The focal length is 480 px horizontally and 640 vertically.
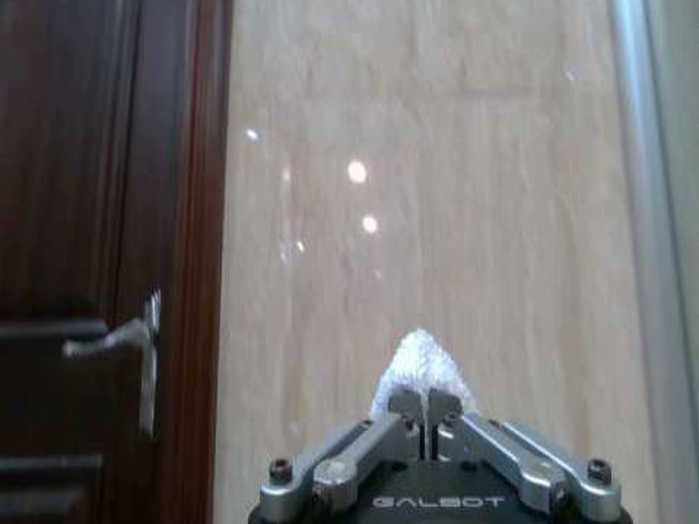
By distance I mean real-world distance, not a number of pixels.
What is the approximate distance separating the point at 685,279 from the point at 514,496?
0.515 metres

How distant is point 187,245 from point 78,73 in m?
0.365

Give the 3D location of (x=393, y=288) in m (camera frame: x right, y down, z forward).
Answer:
(0.057, 0.024, 0.584)

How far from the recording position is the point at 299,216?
0.610 meters

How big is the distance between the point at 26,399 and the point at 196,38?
451mm

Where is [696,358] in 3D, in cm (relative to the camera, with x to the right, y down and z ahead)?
(39.8, 8.3, 49.6)

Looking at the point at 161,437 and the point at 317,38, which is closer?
the point at 161,437

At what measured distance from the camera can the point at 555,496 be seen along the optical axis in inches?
4.77

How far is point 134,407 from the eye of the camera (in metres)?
0.693

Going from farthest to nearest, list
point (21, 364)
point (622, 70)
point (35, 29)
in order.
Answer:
point (35, 29)
point (21, 364)
point (622, 70)

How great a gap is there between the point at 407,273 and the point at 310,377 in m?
0.153

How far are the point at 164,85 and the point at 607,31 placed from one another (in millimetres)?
669

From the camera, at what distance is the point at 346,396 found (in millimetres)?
570

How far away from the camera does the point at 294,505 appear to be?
5.15 inches

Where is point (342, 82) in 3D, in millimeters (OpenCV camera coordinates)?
(-7, -183, 635)

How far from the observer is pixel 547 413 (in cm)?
54.3

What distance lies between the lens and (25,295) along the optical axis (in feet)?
2.428

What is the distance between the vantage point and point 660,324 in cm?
52.2

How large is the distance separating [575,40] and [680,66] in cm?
13.6

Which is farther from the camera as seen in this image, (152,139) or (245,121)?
(152,139)

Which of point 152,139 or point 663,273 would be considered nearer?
point 663,273

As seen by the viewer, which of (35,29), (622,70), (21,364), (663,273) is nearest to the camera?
(663,273)

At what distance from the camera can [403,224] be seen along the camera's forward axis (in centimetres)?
59.6
